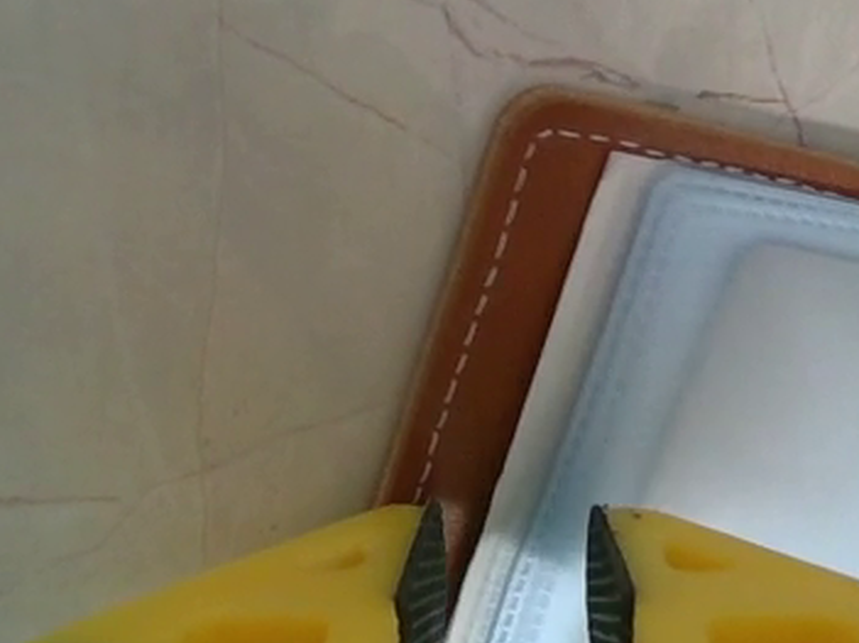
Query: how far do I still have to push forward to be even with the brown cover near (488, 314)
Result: ~6 mm
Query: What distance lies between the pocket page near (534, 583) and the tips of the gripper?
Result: ~9 mm
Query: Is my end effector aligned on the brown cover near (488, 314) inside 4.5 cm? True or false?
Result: True
